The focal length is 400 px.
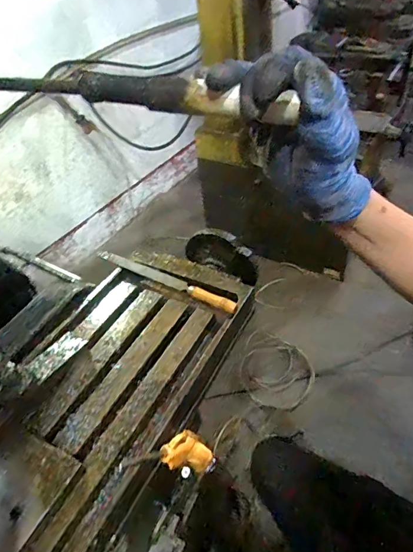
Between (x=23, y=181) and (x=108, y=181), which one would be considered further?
(x=108, y=181)

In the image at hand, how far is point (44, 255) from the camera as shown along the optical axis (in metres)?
1.907

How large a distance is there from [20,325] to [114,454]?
0.783ft

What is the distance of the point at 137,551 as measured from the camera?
543 mm

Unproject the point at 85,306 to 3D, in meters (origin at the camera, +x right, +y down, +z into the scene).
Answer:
(-0.190, 0.047, 0.651)

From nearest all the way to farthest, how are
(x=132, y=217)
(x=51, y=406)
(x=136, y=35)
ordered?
1. (x=51, y=406)
2. (x=136, y=35)
3. (x=132, y=217)

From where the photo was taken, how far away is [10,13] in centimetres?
163.2

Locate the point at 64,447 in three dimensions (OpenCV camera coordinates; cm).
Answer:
(-16.3, 19.7, 48.6)

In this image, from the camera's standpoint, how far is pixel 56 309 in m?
0.625

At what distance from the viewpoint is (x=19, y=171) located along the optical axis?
1.700m

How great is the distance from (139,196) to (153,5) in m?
0.966

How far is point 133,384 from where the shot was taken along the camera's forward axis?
53.4cm

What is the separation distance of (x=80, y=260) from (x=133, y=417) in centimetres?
170.8

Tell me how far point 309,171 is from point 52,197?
5.935 ft

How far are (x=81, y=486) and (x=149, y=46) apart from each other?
2071 millimetres

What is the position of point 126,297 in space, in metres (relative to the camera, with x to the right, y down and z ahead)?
(-0.129, 0.034, 0.661)

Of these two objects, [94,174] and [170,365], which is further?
[94,174]

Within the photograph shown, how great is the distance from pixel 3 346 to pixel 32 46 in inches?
66.73

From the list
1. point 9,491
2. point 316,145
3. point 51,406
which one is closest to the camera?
point 316,145

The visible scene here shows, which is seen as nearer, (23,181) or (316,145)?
(316,145)

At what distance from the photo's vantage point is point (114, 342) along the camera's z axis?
0.586 m

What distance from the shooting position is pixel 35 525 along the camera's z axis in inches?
16.68

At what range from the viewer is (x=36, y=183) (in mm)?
1782
